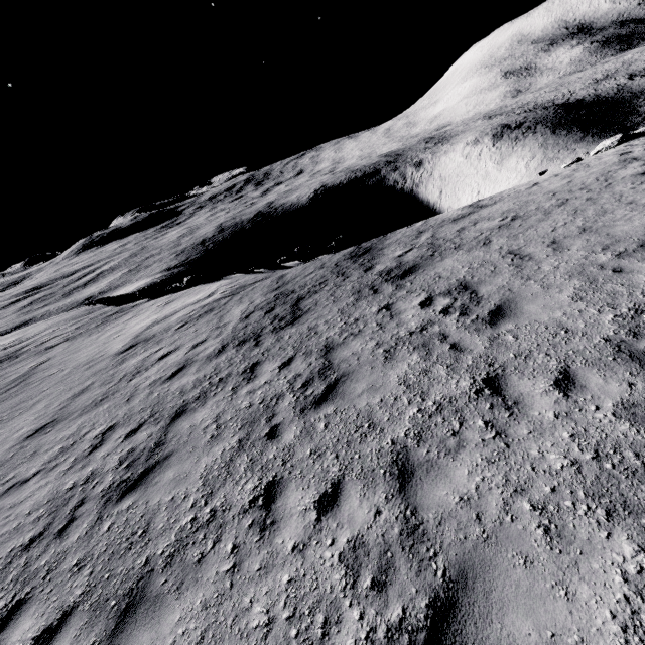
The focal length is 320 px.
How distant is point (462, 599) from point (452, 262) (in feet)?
29.6

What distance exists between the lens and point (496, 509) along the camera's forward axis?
3885mm

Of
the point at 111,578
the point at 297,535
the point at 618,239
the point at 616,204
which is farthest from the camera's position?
the point at 616,204

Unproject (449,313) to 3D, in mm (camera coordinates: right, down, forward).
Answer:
(3119, -210, 7891)

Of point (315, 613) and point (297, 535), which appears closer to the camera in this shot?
point (315, 613)

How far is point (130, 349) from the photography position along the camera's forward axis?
13695 mm

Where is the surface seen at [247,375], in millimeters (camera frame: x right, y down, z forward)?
(-1993, 1405, 8562)

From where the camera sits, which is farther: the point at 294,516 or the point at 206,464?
the point at 206,464

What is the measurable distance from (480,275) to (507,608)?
25.2 ft

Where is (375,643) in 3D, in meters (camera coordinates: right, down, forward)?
(0.53, 3.19, 3.21)

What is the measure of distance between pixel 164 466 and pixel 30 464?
15.2 feet

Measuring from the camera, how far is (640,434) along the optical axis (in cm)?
407

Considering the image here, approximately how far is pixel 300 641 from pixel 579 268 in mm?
9001

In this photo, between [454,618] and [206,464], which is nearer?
[454,618]

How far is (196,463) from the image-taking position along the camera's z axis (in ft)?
20.7

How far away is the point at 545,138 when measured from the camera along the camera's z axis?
66.8m

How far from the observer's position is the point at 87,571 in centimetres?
497

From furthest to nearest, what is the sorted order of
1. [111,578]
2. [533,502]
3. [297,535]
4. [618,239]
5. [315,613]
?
1. [618,239]
2. [111,578]
3. [297,535]
4. [533,502]
5. [315,613]

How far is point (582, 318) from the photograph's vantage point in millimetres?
6211

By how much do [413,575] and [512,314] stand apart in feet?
18.1

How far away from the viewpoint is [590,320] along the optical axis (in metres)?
6.09

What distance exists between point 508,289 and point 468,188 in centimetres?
7807

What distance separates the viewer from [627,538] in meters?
3.26
